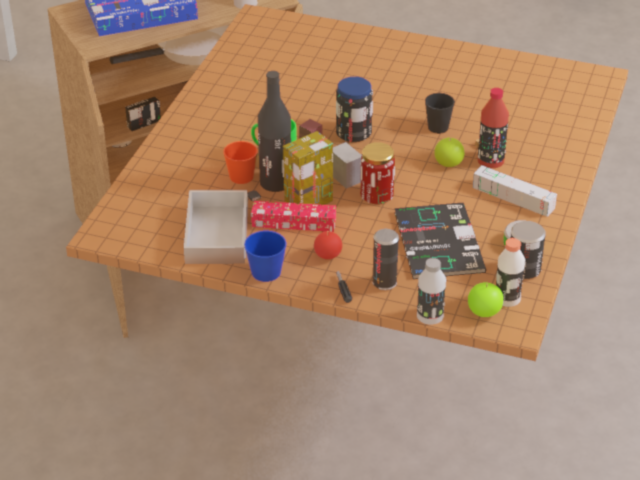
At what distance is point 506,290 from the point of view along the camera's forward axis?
310.9 centimetres

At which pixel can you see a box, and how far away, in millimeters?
(514, 191), 3387 millimeters

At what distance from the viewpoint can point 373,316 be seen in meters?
3.120

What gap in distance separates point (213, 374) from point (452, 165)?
3.569 ft

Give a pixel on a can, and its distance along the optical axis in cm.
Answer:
[385, 259], 311.9 cm

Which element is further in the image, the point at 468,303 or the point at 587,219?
the point at 587,219

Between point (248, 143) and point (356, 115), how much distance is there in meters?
0.274

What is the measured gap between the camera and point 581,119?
367.1cm

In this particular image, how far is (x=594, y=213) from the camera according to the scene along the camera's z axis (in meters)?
4.760

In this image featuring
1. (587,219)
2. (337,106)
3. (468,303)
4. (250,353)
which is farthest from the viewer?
(587,219)

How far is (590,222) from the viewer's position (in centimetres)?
472.4

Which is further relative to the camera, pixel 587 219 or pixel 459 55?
pixel 587 219

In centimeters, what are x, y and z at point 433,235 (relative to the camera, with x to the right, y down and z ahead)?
(25.3, -1.0, 330.3)

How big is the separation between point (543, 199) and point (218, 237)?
2.428ft

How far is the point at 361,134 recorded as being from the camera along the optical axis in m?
3.582

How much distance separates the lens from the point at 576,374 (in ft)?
13.757

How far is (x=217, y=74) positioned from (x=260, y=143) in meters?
0.516

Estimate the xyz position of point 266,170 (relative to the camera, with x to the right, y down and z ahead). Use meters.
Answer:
(-0.124, -0.160, 3.415)

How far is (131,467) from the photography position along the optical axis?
3929mm
